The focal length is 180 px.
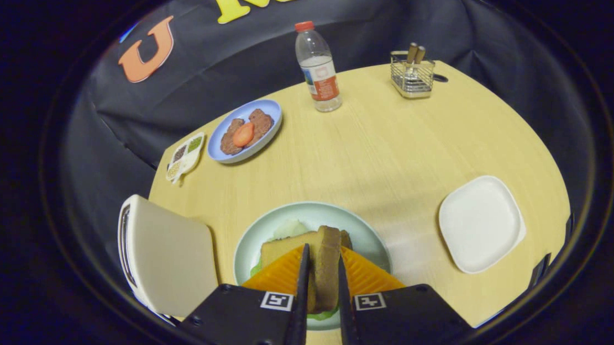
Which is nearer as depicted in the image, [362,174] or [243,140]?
[362,174]

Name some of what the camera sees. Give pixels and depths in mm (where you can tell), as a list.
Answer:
- blue plate (270,113): 407 mm
- small divided dish (186,155): 428 mm
- white toaster (166,256)
- round wooden table (387,151): 260 mm
- wire utensil basket (413,75)
- white square tray (480,224)

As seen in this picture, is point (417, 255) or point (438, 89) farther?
point (438, 89)

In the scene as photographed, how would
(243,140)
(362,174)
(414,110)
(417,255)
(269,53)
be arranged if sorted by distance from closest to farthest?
(417,255), (362,174), (414,110), (243,140), (269,53)

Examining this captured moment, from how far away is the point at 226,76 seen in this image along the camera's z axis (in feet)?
1.628

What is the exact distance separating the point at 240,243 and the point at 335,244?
0.147 metres

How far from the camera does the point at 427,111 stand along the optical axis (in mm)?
279

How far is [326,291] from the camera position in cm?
9.3

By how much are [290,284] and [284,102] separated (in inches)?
18.52

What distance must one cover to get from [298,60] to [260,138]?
7.68 inches

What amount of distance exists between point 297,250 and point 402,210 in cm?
15.1

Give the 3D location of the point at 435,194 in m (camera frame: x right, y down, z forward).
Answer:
(0.174, 0.036, 0.195)

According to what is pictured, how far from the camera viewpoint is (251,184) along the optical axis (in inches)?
12.30

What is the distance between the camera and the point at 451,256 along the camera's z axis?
0.453 ft

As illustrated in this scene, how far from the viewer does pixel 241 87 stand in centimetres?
54.8

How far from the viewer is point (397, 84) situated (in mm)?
315

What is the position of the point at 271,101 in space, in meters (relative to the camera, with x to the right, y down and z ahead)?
(-0.094, -0.201, 0.407)

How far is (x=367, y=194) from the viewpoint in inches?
9.20
